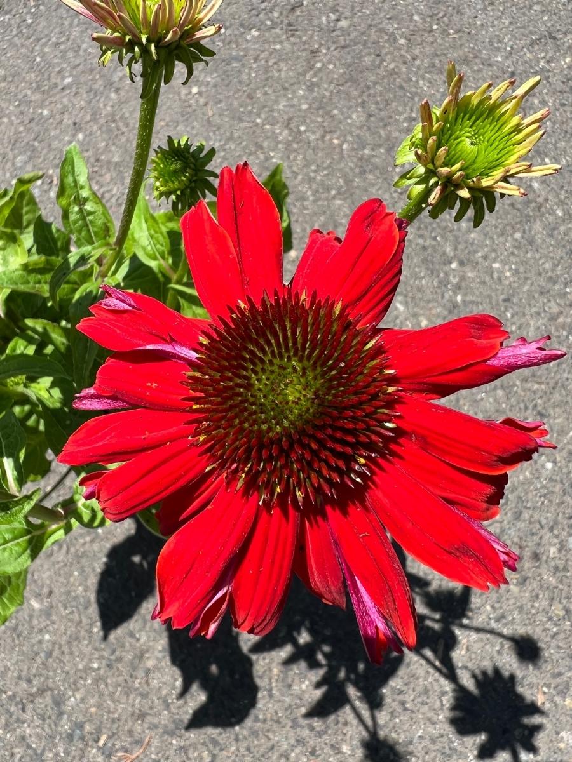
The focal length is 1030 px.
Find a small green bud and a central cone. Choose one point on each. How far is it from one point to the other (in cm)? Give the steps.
Small green bud: pixel (470, 149), depth ≈ 19.8 cm
Central cone: pixel (290, 397), depth ≈ 19.4 cm
Difference in the image plane ≈ 5.9 cm
Depth difference = 19.8 - 19.4 = 0.4 cm
Distance = sqrt(difference in the image plane^2 + depth difference^2) = sqrt(5.9^2 + 0.4^2) = 5.9 cm
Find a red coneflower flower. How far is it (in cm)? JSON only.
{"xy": [300, 427], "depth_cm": 19.4}
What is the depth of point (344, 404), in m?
0.194
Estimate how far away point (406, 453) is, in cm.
19.7
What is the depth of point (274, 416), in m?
0.193
